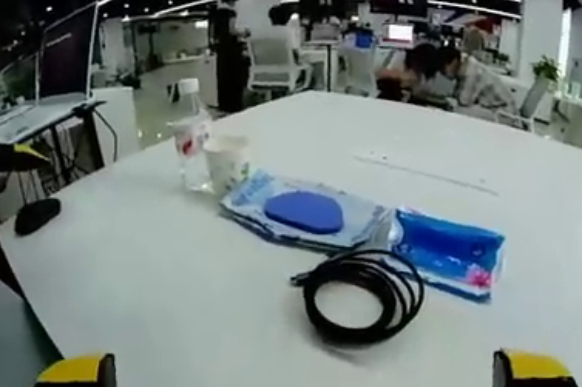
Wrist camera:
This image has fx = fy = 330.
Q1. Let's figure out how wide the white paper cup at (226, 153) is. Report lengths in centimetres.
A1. 5.9 centimetres.

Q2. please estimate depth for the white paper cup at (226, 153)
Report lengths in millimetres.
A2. 444 millimetres.

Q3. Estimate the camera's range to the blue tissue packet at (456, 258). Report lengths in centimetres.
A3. 33.9 centimetres.

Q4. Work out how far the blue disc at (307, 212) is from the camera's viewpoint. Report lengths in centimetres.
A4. 42.7 centimetres.

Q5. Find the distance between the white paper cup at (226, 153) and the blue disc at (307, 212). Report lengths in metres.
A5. 0.142 metres.

